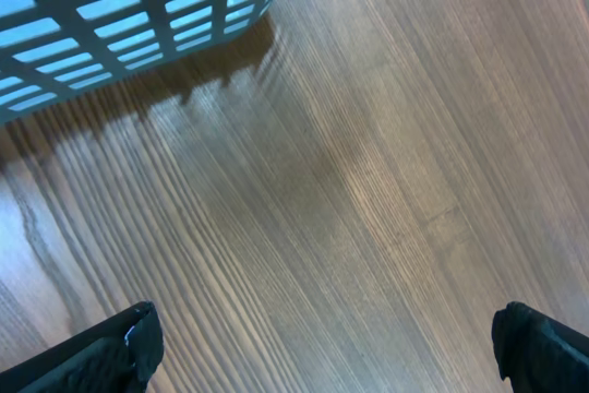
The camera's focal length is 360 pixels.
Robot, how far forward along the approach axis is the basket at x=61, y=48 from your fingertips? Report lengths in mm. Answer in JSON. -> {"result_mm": 119}
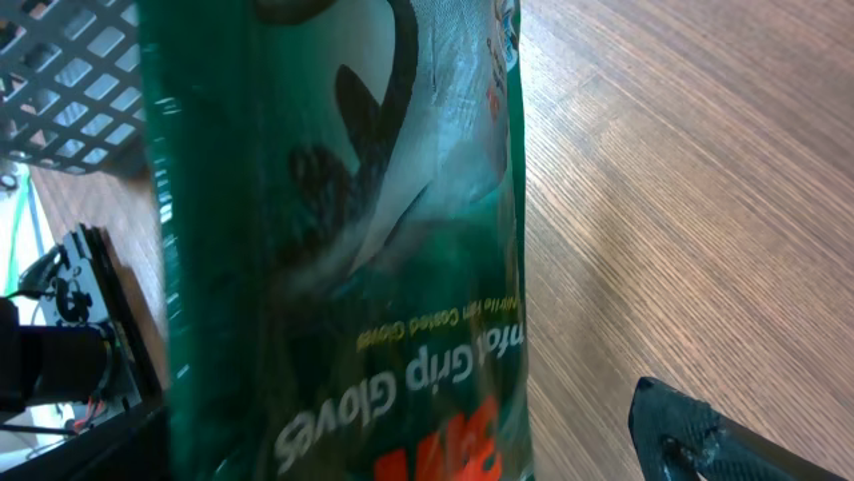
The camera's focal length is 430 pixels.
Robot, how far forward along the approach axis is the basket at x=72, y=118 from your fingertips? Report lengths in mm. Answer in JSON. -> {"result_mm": 296}
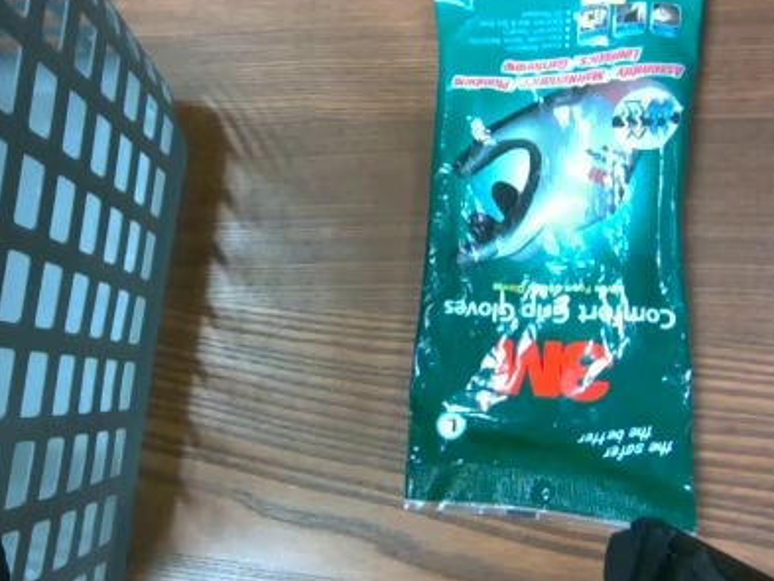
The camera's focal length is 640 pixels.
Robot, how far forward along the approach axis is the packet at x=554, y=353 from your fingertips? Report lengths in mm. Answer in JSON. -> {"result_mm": 222}
